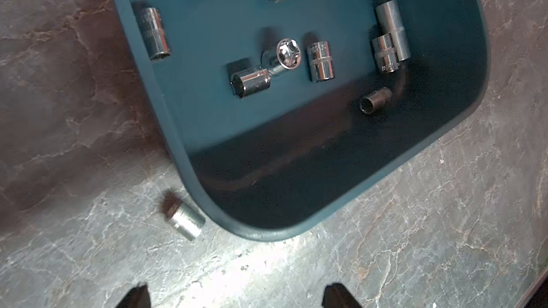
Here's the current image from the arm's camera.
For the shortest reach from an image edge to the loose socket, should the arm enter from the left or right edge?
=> left
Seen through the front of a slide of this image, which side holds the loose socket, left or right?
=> left
